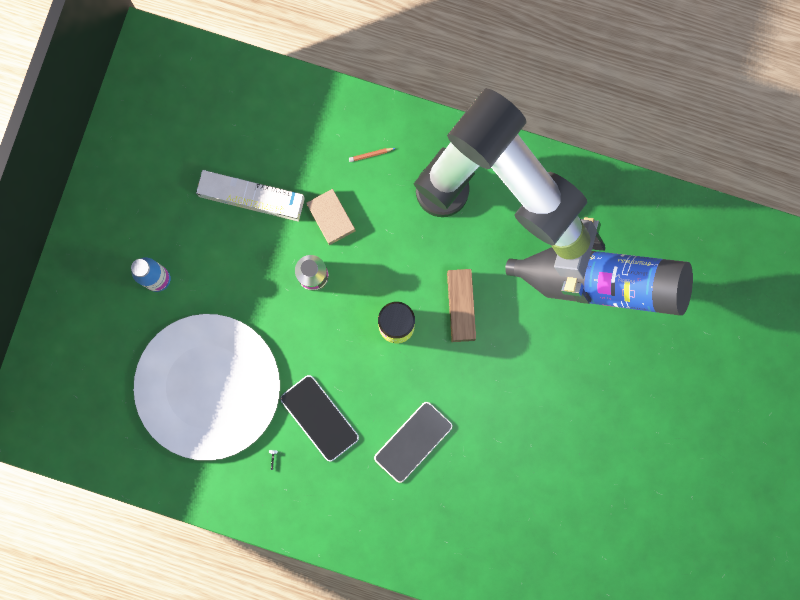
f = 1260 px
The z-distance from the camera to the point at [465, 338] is 8 feet.
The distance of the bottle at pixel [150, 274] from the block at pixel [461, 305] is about 2 feet.
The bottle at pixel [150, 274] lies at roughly 7 feet from the camera.
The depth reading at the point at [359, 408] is 8 feet.
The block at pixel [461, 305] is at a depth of 8 feet.
